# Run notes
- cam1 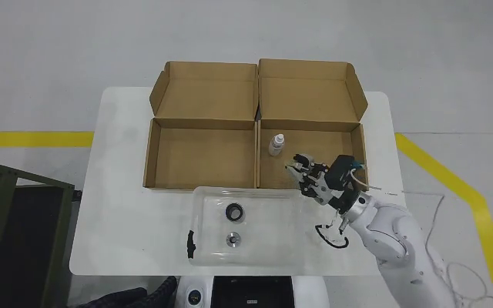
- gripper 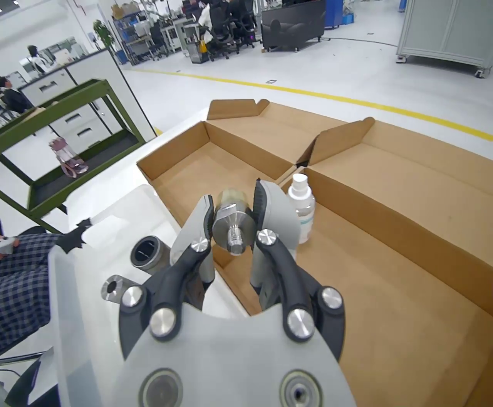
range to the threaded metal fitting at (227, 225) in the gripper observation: 4.2in
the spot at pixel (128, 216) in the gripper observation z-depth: 13.6in
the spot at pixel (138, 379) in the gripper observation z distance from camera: 1.8in
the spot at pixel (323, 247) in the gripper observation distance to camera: 11.1in
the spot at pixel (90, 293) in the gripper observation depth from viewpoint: 13.0in
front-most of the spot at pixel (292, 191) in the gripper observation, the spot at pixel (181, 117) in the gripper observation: the spot at pixel (292, 191) in the gripper observation
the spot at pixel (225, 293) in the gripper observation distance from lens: 10.9in
